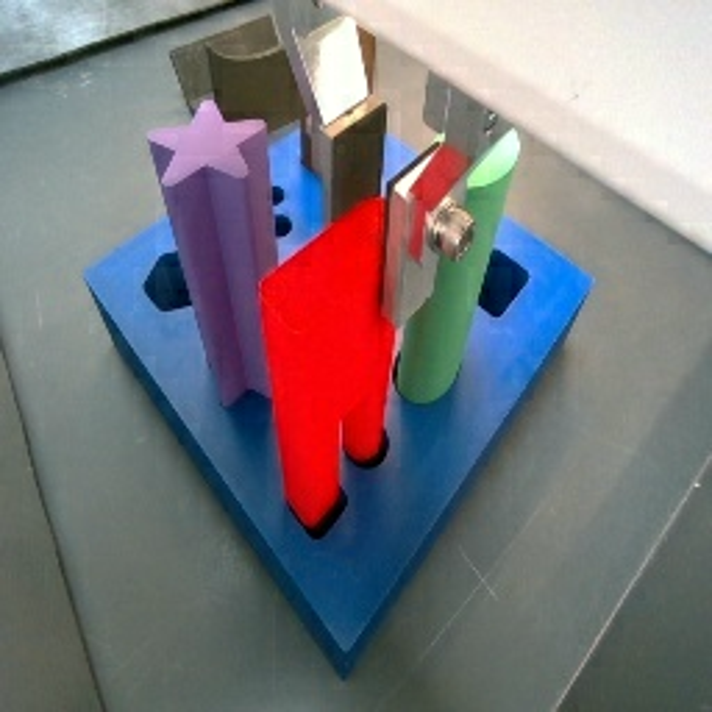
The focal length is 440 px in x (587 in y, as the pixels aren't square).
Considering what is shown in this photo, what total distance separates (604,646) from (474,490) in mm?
84

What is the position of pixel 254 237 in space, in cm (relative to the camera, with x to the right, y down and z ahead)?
(-3.6, -3.5, 16.8)

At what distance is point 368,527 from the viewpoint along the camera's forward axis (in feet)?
0.638

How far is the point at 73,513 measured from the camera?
24.4 centimetres

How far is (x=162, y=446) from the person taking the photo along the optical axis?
0.266 meters

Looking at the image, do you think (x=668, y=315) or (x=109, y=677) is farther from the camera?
(x=668, y=315)

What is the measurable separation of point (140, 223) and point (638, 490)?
15.50 inches

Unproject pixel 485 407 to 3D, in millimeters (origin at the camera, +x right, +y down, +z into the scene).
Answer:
(72, 19, 226)

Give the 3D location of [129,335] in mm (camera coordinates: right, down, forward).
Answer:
(-122, -10, 242)

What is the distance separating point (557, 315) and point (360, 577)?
16.7cm

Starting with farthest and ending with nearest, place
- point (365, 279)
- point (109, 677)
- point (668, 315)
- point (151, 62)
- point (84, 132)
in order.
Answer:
1. point (151, 62)
2. point (84, 132)
3. point (668, 315)
4. point (109, 677)
5. point (365, 279)

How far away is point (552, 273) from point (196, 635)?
0.847 ft

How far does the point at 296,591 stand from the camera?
19.0 centimetres

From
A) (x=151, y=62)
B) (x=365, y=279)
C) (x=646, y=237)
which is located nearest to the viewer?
(x=365, y=279)

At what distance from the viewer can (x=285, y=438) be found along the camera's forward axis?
0.550 feet

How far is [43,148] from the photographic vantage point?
1.351 ft

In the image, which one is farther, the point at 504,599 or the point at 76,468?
the point at 76,468

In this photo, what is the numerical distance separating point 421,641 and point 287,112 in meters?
0.382

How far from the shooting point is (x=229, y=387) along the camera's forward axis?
21.7cm

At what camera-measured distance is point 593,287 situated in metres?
0.345

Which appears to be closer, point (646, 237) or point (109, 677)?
point (109, 677)

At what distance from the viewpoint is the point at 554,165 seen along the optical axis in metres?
0.424
